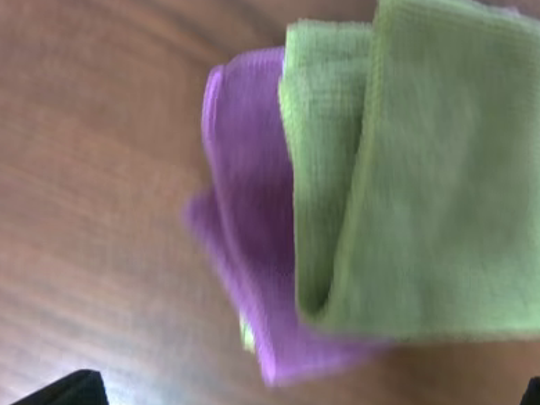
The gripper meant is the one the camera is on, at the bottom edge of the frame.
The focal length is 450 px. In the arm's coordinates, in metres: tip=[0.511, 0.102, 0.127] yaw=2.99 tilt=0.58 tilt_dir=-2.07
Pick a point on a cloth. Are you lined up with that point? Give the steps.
Cloth: pixel (240, 217)
Spot straight below the gripper: (260, 342)
Error right in the picture ≈ -0.009 m
Error up in the picture ≈ 0.047 m
Picture right, in the arm's axes = (cos(yaw), sin(yaw)) = (cos(2.99), sin(2.99)) = (-0.989, 0.151)
Picture up, in the arm's axes = (-sin(yaw), cos(yaw)) = (-0.151, -0.989)
Move = error right * picture right + error up * picture up = -0.009 * (-0.989, 0.151) + 0.047 * (-0.151, -0.989) = (0.002, -0.048) m
Goal = tip + move = (0.511, 0.102) + (0.002, -0.048) = (0.513, 0.054) m
Distance to move = sqrt(0.002^2 + (-0.048)^2) = 0.048 m
Lined up (within 0.02 m)? 0.048 >= 0.02, so no
